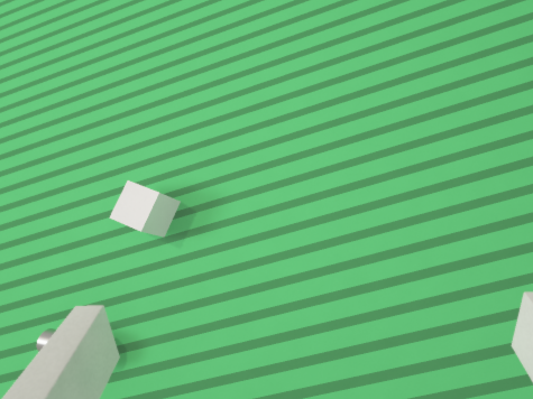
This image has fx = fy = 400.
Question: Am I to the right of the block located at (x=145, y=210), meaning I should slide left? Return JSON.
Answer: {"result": true}

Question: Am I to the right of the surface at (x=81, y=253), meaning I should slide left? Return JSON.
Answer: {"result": true}

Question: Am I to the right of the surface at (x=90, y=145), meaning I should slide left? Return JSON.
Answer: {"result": true}

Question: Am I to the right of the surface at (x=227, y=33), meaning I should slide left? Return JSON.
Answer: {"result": true}

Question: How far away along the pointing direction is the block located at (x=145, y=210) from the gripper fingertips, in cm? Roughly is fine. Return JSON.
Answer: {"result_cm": 14}

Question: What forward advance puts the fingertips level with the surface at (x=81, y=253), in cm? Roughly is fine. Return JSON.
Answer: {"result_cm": 16}

